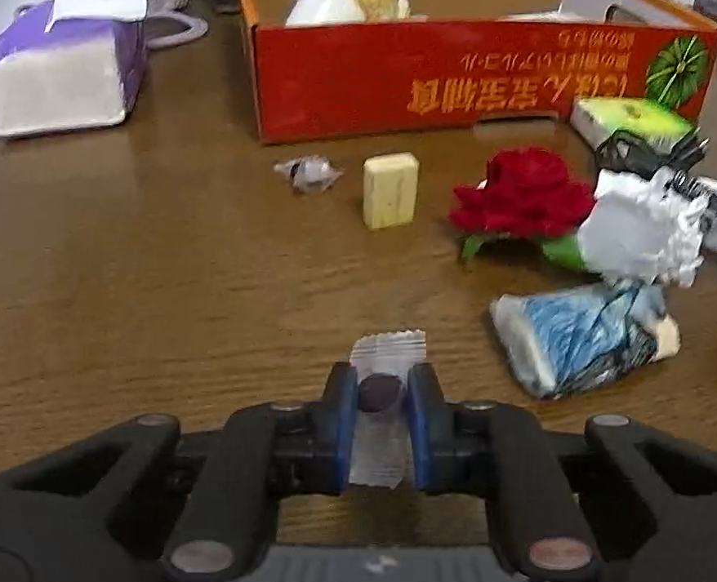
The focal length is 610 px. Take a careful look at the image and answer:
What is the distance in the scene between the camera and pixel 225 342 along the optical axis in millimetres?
223

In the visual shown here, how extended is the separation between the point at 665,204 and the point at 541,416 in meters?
0.088

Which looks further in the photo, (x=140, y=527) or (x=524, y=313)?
(x=524, y=313)

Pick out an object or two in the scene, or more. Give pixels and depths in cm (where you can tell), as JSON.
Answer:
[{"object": "green box", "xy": [632, 115], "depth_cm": 33.8}, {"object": "blue packet", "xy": [585, 339], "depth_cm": 19.9}, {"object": "foil wrapper", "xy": [309, 173], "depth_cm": 29.5}, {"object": "small clear sachet", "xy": [389, 351]}, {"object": "red cardboard box", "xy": [469, 78], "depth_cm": 33.8}, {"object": "wooden table", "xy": [62, 300], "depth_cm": 23.9}]

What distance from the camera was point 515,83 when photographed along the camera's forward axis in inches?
13.67

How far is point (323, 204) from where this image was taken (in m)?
0.295

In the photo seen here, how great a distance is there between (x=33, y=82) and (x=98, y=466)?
33.5cm

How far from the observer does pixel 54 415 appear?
193 millimetres

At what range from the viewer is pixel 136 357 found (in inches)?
8.52

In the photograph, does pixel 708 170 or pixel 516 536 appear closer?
pixel 516 536

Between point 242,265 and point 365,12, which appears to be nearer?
point 242,265

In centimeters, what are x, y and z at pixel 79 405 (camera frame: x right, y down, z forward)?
(-9.8, 4.2, 19.8)

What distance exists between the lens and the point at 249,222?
0.930 feet

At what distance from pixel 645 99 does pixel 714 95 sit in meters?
0.128

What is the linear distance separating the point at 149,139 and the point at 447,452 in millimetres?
315

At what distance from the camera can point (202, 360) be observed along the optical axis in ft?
0.712

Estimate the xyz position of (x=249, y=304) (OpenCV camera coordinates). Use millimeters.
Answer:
(-43, 6, 240)

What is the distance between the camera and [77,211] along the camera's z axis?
291 millimetres
